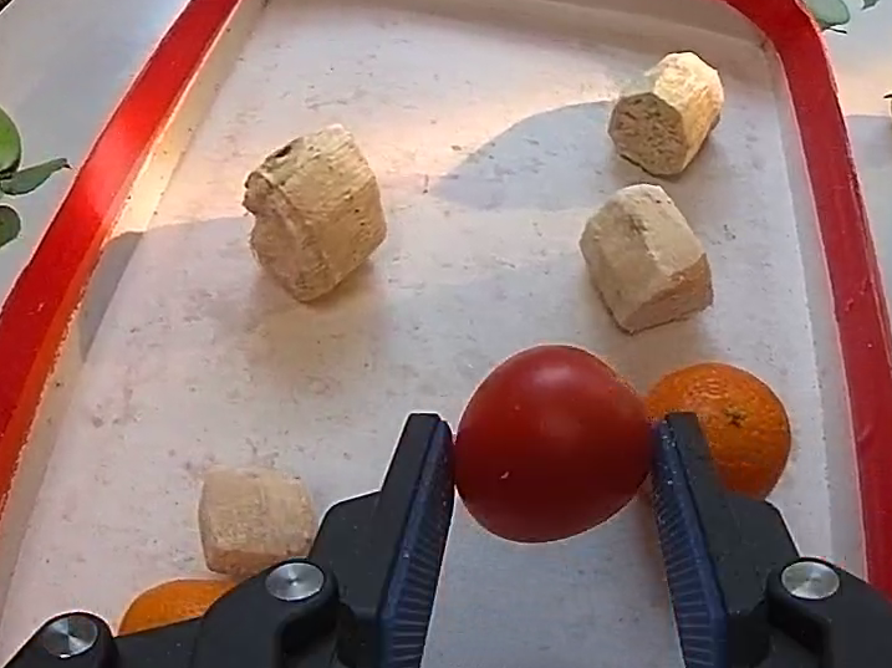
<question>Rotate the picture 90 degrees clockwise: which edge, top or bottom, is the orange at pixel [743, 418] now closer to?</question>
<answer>Bottom.</answer>
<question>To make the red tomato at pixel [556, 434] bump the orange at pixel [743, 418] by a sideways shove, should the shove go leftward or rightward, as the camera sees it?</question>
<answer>Rightward.</answer>
